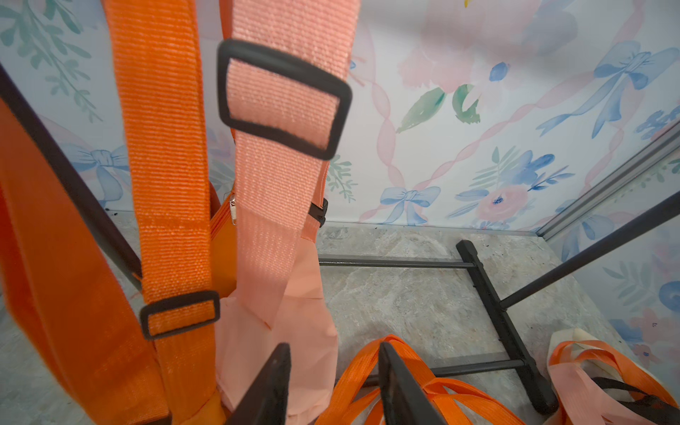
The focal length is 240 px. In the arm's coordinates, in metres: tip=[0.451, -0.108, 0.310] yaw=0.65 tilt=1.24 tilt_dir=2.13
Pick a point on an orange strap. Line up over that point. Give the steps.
Orange strap: at (343, 411)
Where the gripper would land: (296, 403)
Gap right in the picture ≈ 0.073 m
Gap up in the picture ≈ 0.011 m, after correcting for the viewing angle (in raw pixels, the point is below the landing spot)
Picture right, in the arm's axes = (cos(yaw), sin(yaw)) = (cos(0.65), sin(0.65)) = (0.796, 0.605)
Picture up, in the arm's axes = (-sin(yaw), cos(yaw)) = (-0.605, 0.796)
Move = gap right × picture right + gap up × picture up = 0.073 × (0.796, 0.605) + 0.011 × (-0.605, 0.796) = (0.051, 0.053) m
New position = tip + move = (0.451, -0.108) + (0.051, 0.053) = (0.502, -0.055) m
Distance to move = √(0.051² + 0.053²) = 0.074 m
Lined up to begin with (within 0.02 m)? 0.074 ≥ 0.02, so no
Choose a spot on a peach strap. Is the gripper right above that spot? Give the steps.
Peach strap: at (308, 28)
Where the gripper would land: (296, 403)
Gap right in the picture ≈ -0.028 m, after correcting for the viewing angle (in raw pixels, the point is right of the landing spot)
Gap up in the picture ≈ 0.054 m
Picture right, in the arm's axes = (cos(yaw), sin(yaw)) = (cos(0.65), sin(0.65)) = (0.796, 0.605)
Picture up, in the arm's axes = (-sin(yaw), cos(yaw)) = (-0.605, 0.796)
Move = gap right × picture right + gap up × picture up = -0.028 × (0.796, 0.605) + 0.054 × (-0.605, 0.796) = (-0.055, 0.026) m
New position = tip + move = (0.451, -0.108) + (-0.055, 0.026) = (0.396, -0.082) m
Distance to move = √((-0.055)² + 0.026²) = 0.061 m
Lined up (within 0.02 m)? 0.061 ≥ 0.02, so no
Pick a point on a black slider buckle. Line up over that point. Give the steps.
Black slider buckle: at (265, 58)
Where the gripper would land: (296, 403)
Gap right in the picture ≈ -0.039 m
Gap up in the picture ≈ 0.051 m
Picture right, in the arm's axes = (cos(yaw), sin(yaw)) = (cos(0.65), sin(0.65)) = (0.796, 0.605)
Picture up, in the arm's axes = (-sin(yaw), cos(yaw)) = (-0.605, 0.796)
Move = gap right × picture right + gap up × picture up = -0.039 × (0.796, 0.605) + 0.051 × (-0.605, 0.796) = (-0.062, 0.017) m
New position = tip + move = (0.451, -0.108) + (-0.062, 0.017) = (0.389, -0.091) m
Distance to move = √((-0.062)² + 0.017²) = 0.064 m
Lined up to begin with (within 0.02 m)? 0.064 ≥ 0.02, so no
